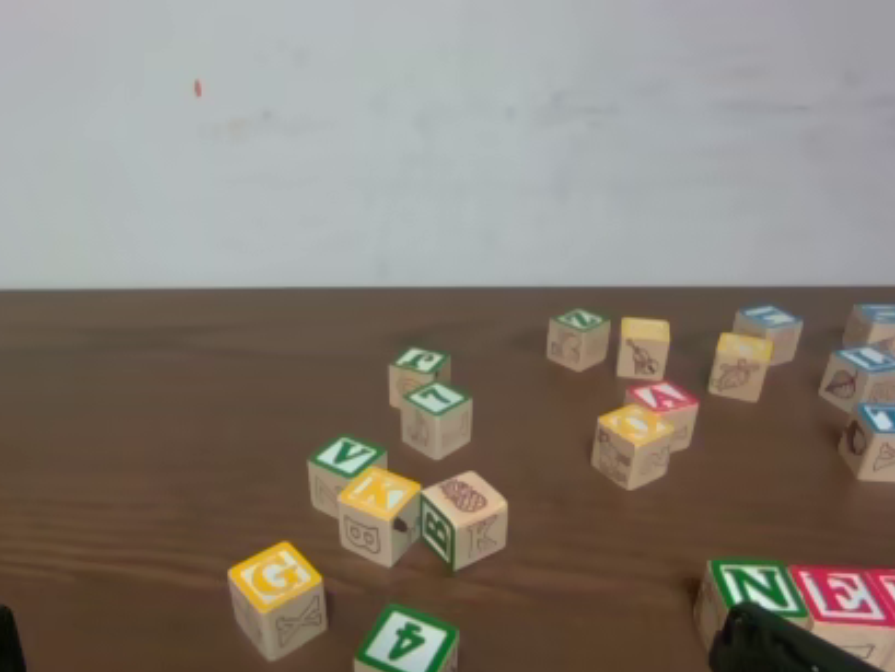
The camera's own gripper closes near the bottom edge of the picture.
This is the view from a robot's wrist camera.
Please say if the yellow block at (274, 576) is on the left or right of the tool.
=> Easy: left.
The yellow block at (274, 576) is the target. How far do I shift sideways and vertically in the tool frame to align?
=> Shift 0.034 m left and 0.123 m down.
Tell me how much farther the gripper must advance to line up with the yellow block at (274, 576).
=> 0.158 m more.
